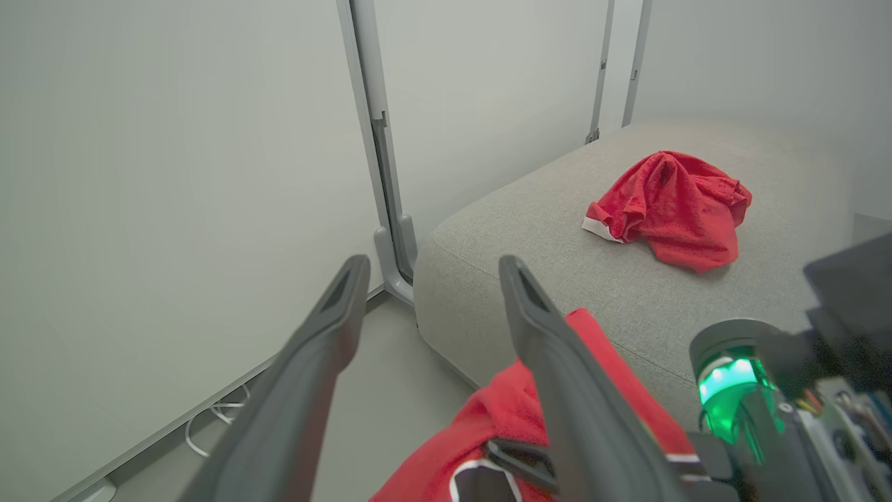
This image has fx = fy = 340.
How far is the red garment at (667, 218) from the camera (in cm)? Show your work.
Physical size ≈ 13.7 cm
Edge pixels: (654, 253), (692, 156)
Size in the image = √((692 − 654)² + (253 − 156)²) = 104 px
Depth = focal length × physical size ÷ size in the image = 340 × 13.7 ÷ 104 = 44.8 cm
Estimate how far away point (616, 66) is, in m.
1.317
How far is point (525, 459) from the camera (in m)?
0.127
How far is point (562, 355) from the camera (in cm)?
6.7
